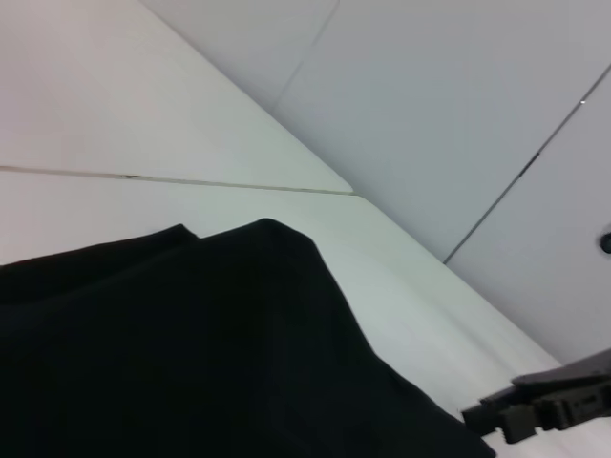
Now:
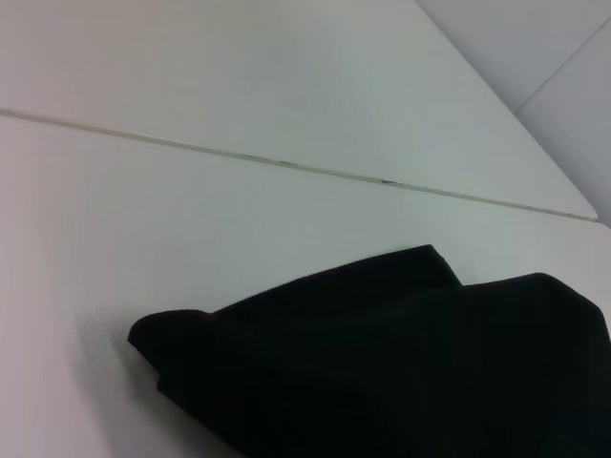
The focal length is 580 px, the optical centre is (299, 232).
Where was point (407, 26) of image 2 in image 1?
[150, 41]
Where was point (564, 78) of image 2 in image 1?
[303, 76]
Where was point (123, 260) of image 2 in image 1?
out of view
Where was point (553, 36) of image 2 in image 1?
[286, 40]
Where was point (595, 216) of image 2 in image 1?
[350, 190]
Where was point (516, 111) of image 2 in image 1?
[271, 110]
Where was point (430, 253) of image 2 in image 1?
[179, 232]
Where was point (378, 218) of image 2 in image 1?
[123, 208]
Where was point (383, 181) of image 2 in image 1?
[128, 176]
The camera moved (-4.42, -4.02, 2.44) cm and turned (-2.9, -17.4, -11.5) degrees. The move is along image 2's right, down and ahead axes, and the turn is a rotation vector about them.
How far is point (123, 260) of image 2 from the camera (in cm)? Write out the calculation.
Match in image 1: out of view, so can't triangulate
Depth by eye: about 25.0 cm
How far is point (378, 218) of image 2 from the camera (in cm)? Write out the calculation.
Match in image 1: (123, 208)
Lens distortion: small
Corrected for the turn = (123, 208) rotated by (2.9, 17.4, 11.5) degrees = (314, 164)
Shift in x = 314 - 378 = -64 px
Pixels from centre = 314 - 299 = 15 px
Depth = (focal length * move right - pixels from centre * move ahead) / shift = (580 * (-4.42) - 15 * 2.44) / (-64) = (-2563.6 - 36.6) / (-64) = -2600.2 / (-64) = 40.6 cm
